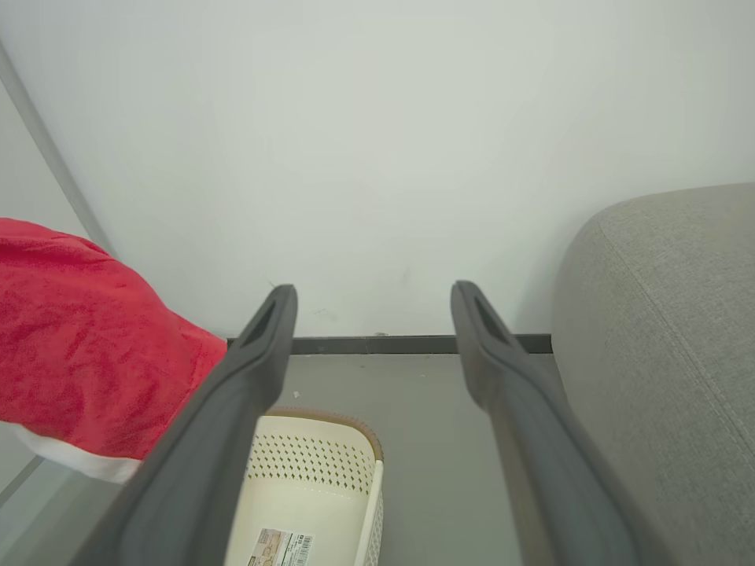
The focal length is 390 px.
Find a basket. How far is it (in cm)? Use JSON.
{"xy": [309, 513], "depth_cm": 55.4}
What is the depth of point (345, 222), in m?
0.648
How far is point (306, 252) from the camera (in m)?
0.701
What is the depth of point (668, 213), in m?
0.398
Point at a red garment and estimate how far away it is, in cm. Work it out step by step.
Position in the image: (50, 347)
Edge pixels: (18, 423), (76, 237)
Span in the image = sqrt((76 - 18)^2 + (423 - 237)^2) = 195 px
Real span: about 10.3 cm
Depth = focal length * real span / span in the image = 390 * 10.3 / 195 = 20.6 cm
